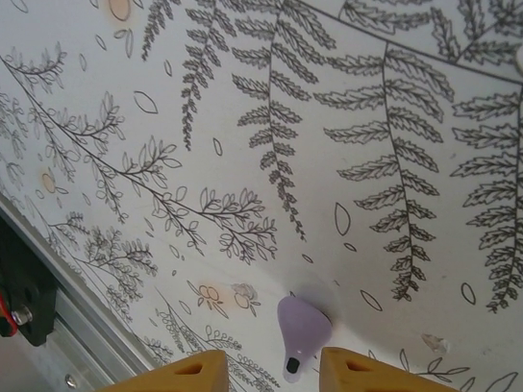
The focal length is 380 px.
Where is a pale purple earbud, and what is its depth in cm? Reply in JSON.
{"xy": [304, 326], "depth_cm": 10.2}
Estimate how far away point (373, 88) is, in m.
0.077
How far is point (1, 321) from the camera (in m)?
0.248
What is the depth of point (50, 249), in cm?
19.4
